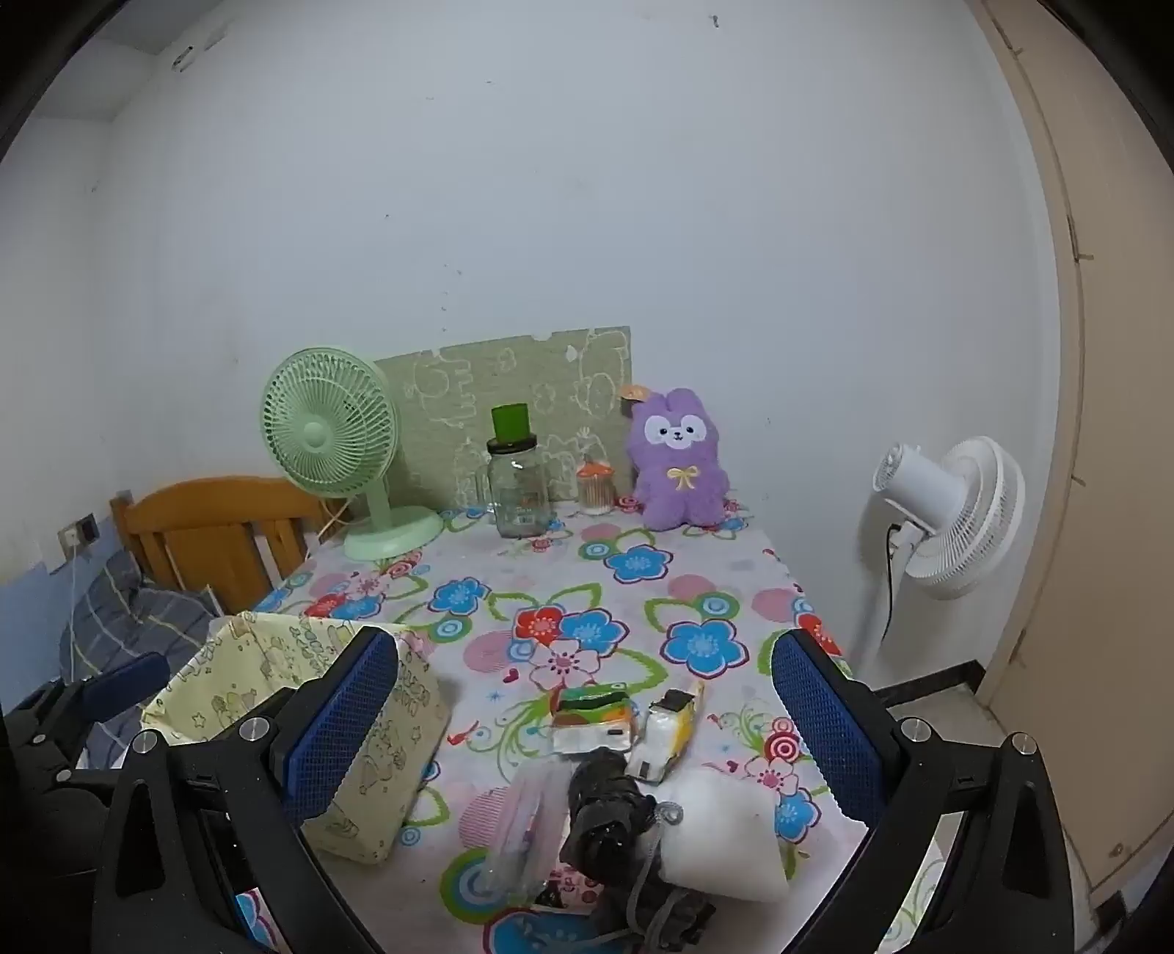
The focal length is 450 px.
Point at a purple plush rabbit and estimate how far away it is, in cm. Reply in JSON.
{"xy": [682, 485], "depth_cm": 61.0}
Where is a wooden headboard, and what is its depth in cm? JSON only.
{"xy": [218, 548], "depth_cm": 82.1}
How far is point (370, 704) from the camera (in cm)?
9.1
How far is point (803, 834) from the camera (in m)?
0.198
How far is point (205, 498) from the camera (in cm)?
77.4
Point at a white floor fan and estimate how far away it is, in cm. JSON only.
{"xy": [963, 505], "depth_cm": 52.8}
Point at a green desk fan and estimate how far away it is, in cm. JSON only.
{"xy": [328, 409], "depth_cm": 50.5}
